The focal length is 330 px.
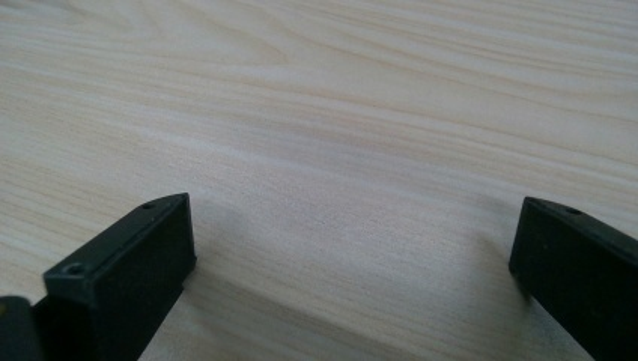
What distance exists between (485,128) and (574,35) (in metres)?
0.070

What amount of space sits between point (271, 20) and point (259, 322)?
4.93 inches

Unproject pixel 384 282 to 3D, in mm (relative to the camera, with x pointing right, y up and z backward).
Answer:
(20, -30, -97)

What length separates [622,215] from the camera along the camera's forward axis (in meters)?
0.106

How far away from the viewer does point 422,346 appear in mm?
90

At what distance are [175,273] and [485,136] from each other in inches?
4.36

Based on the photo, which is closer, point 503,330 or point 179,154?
point 503,330

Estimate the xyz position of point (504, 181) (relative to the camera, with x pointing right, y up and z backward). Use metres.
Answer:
(0.064, 0.000, -0.112)

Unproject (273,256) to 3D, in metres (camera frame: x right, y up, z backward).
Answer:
(-0.014, -0.024, -0.101)

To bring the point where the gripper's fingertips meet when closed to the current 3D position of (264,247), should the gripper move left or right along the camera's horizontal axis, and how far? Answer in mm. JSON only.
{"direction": "left", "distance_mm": 26}

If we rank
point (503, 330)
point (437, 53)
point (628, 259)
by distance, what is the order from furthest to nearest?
point (437, 53)
point (503, 330)
point (628, 259)

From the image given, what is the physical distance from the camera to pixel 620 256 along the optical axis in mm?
57

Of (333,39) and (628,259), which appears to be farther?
(333,39)

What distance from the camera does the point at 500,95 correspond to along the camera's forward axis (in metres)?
0.128

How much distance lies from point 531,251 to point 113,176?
12.8cm

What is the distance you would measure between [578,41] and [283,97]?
0.130 metres

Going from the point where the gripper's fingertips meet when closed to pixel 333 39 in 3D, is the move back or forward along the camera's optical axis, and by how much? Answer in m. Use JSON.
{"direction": "forward", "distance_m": 0.029}

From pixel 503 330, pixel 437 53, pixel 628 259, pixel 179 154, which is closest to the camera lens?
pixel 628 259

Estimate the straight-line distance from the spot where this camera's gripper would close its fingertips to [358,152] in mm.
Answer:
18

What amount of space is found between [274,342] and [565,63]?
0.154 metres

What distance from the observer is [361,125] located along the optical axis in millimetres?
122

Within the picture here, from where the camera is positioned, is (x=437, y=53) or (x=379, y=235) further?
(x=437, y=53)

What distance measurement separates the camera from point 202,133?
0.395 feet

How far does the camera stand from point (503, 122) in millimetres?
122

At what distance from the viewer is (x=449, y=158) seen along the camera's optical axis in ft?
0.379

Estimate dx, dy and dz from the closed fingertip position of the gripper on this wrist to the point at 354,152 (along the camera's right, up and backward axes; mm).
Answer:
(4, 16, -4)

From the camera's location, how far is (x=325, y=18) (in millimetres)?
147
